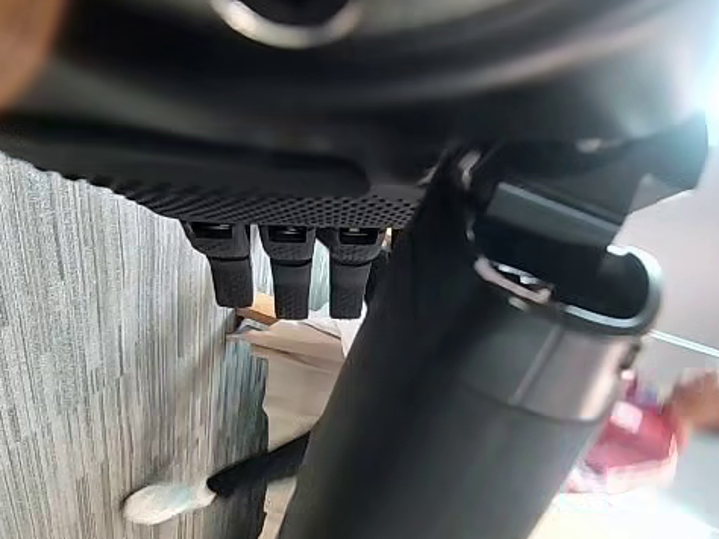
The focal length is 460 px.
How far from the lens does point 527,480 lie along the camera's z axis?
0.219 ft

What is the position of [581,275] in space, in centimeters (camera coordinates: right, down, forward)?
(3.2, 0.1, 6.8)

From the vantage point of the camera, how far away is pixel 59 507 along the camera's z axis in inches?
40.47

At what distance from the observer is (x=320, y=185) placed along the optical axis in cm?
7.2

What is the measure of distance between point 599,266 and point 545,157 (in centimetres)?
1.8

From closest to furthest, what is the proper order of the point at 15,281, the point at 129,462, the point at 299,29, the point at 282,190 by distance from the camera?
the point at 299,29 < the point at 282,190 < the point at 15,281 < the point at 129,462

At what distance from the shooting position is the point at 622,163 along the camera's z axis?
63 mm

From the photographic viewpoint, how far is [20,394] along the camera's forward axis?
86.6 cm

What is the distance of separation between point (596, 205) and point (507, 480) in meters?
0.041

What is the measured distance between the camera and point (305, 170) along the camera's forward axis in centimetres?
6.8

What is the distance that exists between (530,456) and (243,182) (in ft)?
0.190

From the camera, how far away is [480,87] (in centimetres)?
5.4

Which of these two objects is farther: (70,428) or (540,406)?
(70,428)

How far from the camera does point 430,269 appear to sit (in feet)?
0.216

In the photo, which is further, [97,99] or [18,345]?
[18,345]

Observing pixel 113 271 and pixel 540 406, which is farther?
pixel 113 271

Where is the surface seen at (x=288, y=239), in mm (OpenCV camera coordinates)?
(-22, -9, 144)

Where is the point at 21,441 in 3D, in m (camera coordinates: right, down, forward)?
(-0.696, 0.353, 0.890)

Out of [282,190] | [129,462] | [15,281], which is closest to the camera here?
[282,190]

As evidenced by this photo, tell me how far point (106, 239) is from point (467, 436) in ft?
3.499

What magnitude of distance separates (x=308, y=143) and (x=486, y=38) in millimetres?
24

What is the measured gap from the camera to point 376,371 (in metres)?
0.071

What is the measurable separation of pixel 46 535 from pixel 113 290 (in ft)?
1.997
